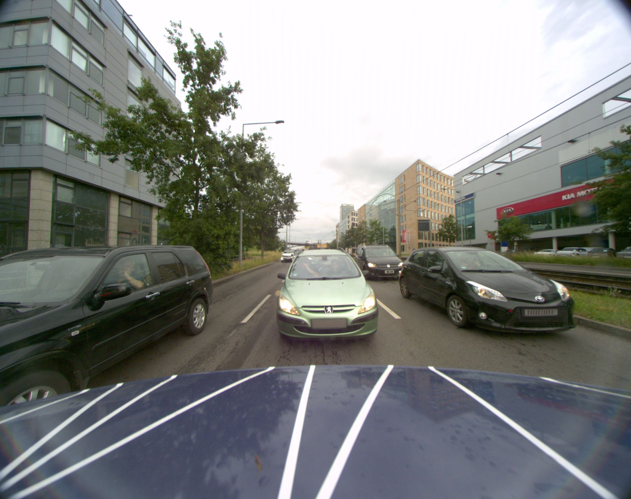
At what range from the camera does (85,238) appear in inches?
706

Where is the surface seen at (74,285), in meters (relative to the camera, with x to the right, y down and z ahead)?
(-3.34, 0.49, 3.17)

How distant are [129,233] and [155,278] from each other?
2420cm

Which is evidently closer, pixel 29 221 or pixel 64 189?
pixel 29 221

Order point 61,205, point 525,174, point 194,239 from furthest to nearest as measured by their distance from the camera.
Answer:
point 525,174, point 61,205, point 194,239

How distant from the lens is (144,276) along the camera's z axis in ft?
10.4

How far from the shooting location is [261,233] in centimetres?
2878

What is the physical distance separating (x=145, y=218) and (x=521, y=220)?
44.0 meters

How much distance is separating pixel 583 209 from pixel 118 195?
40.3 metres

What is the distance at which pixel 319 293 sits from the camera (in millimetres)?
3964

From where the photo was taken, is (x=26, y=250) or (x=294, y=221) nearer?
(x=26, y=250)

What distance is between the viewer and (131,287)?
317cm

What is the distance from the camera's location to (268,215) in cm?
2592

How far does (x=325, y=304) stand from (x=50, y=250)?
2168 cm

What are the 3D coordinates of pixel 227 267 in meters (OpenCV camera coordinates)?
(-5.13, 1.04, 13.51)

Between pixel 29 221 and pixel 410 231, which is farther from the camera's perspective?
pixel 410 231

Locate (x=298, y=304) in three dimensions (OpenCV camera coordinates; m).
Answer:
(-0.26, 0.87, 3.68)

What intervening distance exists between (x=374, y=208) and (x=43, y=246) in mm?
31264

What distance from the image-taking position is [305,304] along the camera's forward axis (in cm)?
362

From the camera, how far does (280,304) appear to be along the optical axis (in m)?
3.76

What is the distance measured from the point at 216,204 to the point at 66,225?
1320 centimetres

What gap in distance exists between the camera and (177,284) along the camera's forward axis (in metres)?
3.84

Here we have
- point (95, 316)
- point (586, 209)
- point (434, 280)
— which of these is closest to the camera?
point (95, 316)
